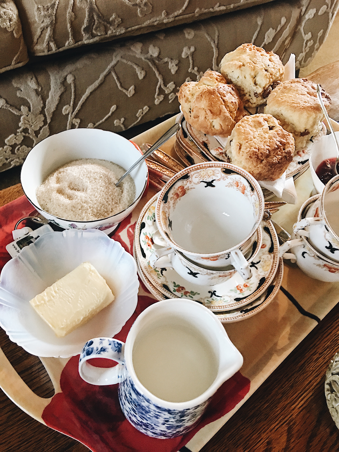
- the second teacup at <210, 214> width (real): 9 centimetres.
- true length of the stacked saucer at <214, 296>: 13 centimetres.
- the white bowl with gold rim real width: 13 centimetres.
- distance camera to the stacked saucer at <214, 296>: 39 centimetres.
